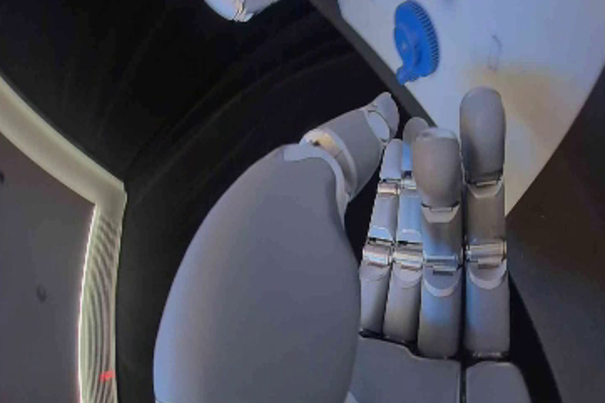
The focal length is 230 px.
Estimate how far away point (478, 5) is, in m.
0.11
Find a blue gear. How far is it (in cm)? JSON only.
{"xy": [415, 35], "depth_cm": 17.2}
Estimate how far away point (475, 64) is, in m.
0.14
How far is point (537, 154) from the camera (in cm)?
11.4
